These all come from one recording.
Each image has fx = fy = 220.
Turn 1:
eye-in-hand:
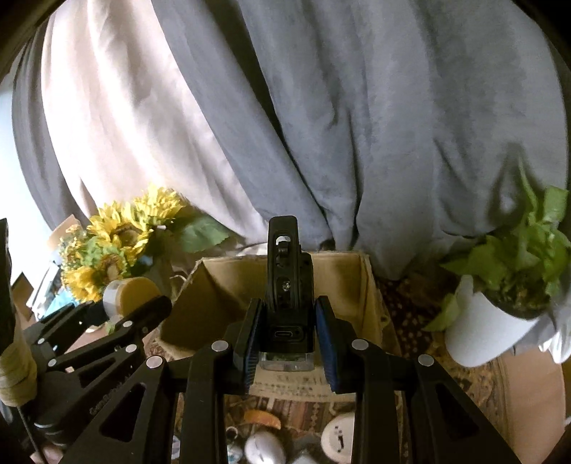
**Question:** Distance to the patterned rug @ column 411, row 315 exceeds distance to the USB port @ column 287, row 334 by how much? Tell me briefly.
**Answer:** Estimated 207 mm.

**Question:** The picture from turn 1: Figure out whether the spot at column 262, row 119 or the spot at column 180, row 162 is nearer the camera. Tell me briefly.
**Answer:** the spot at column 262, row 119

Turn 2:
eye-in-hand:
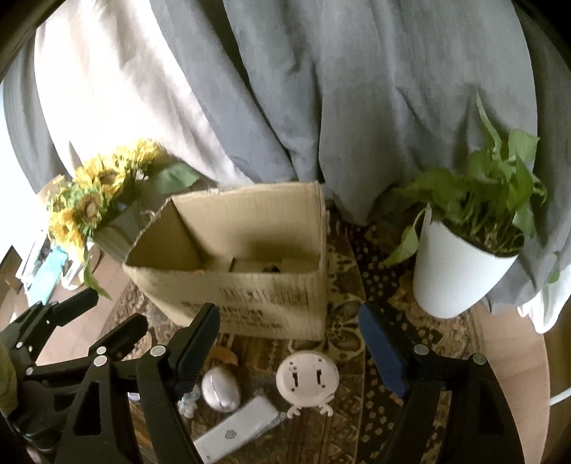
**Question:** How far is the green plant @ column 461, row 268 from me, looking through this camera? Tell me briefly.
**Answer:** 175 mm, roughly.

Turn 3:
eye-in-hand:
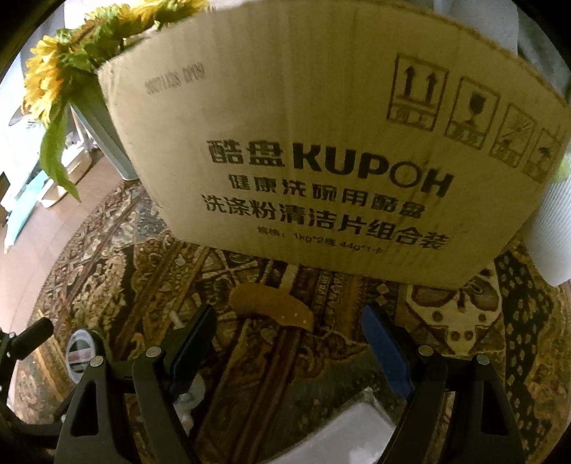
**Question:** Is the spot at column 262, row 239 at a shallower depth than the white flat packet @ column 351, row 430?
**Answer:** Nope.

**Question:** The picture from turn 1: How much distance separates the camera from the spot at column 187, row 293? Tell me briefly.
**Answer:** About 266 mm from the camera.

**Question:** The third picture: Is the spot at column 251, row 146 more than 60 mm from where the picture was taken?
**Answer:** Yep.

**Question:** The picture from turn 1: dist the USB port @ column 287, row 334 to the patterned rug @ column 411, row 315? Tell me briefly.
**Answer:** Around 307 mm.

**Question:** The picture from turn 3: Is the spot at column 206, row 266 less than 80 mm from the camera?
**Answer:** Nope.

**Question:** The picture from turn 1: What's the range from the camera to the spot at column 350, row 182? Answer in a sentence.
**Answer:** Its depth is about 290 mm.

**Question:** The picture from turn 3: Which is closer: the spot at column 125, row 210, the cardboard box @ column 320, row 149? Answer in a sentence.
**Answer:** The cardboard box @ column 320, row 149 is closer.

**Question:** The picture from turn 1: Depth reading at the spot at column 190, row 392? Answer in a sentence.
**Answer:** It's 48 mm away.

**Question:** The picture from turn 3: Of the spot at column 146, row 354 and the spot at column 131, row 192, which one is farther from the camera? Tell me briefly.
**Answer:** Probably the spot at column 131, row 192.

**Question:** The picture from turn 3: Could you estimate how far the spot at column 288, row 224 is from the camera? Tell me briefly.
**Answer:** Depth: 117 mm.

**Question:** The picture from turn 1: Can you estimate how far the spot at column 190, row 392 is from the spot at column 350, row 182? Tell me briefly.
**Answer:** Best guess: 293 mm.

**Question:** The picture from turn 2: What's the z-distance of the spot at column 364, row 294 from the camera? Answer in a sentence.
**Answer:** The camera is 307 mm from the spot at column 364, row 294.

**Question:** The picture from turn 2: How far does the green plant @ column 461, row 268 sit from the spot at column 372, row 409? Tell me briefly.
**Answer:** Best guess: 188 mm.

